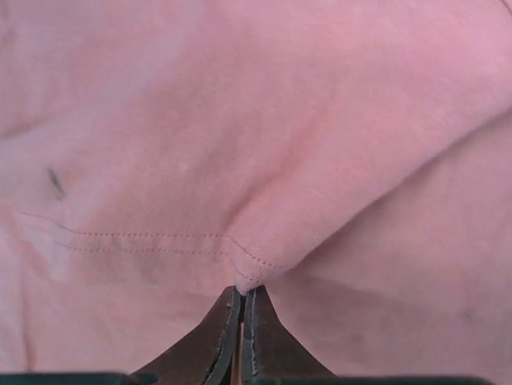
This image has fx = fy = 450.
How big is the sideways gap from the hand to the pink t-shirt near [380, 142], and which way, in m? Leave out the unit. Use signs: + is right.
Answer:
+0.043
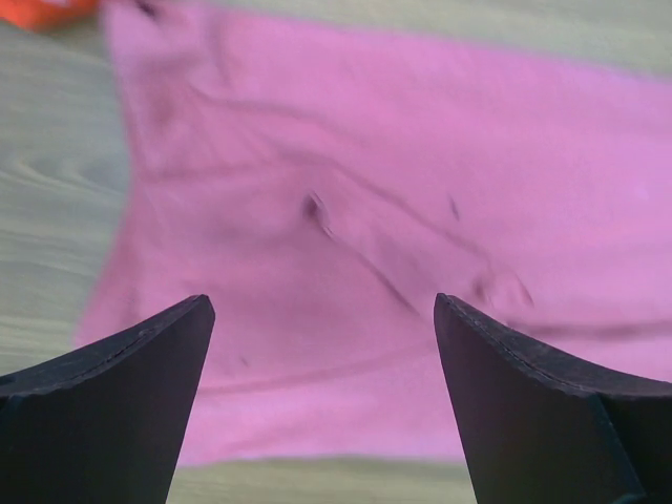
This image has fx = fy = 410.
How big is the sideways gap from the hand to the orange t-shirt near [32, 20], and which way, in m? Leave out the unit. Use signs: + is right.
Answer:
-0.139
